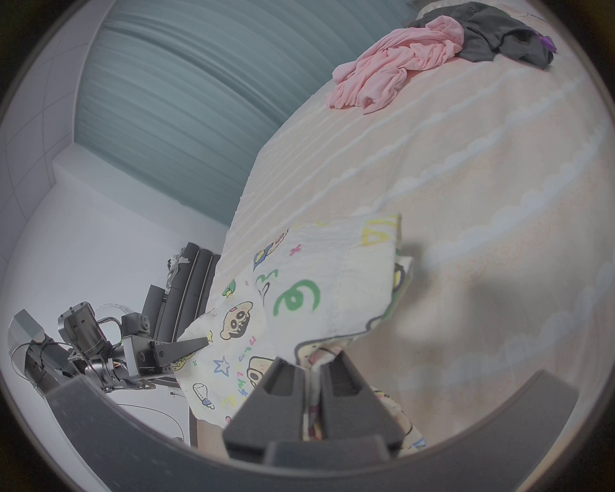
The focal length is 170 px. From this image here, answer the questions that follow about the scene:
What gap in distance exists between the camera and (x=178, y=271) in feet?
4.905

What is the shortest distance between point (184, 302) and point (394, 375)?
6.339 feet

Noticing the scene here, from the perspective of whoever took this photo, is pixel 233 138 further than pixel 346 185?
Yes

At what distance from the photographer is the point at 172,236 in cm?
165.4

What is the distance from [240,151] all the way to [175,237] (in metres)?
1.261

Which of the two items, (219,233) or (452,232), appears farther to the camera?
(219,233)

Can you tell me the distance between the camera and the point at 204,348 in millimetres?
157

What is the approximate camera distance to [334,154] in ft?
0.887

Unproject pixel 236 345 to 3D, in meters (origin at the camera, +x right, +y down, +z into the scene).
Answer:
(-0.069, 0.096, 0.140)

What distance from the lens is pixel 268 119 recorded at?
4.042 feet

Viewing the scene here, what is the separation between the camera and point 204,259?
5.852ft

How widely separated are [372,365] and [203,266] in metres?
2.071

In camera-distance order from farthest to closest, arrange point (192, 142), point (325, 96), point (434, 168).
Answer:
point (192, 142) > point (325, 96) > point (434, 168)

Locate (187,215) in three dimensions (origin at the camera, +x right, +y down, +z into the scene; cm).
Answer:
(-155.0, -40.9, 184.6)

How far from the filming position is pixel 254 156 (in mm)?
1530

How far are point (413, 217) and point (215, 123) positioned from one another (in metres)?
1.806

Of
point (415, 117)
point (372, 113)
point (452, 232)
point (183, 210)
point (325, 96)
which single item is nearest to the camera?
point (452, 232)

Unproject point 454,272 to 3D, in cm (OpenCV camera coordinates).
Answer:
(9.8, 1.7, 8.7)

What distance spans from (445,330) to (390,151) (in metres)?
0.197

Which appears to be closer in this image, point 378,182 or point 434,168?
point 434,168

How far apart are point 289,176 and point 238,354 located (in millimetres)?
379

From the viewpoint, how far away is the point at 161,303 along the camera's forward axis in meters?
1.298

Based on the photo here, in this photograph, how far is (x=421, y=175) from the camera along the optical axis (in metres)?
0.134
